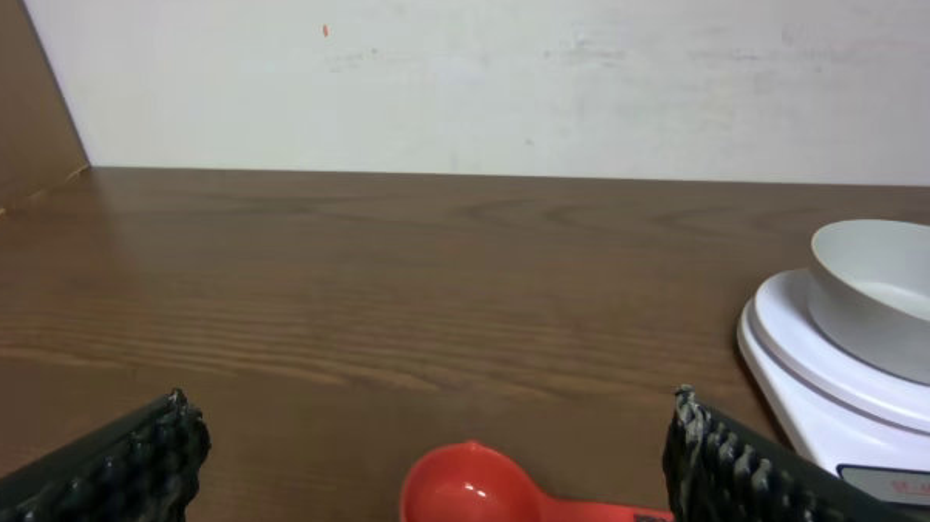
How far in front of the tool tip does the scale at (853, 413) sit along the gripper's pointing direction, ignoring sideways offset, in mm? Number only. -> 132
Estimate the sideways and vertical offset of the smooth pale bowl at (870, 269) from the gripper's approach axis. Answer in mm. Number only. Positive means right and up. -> [283, -81]
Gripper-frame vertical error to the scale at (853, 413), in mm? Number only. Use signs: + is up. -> -123
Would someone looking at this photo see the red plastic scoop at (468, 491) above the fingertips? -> Nope.
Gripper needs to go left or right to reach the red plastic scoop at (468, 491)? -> right
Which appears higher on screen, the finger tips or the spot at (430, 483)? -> The finger tips.
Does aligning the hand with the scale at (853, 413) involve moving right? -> Yep.
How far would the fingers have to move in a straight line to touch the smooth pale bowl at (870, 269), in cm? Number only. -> 36.6
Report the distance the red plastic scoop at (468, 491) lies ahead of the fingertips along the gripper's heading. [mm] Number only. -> 97
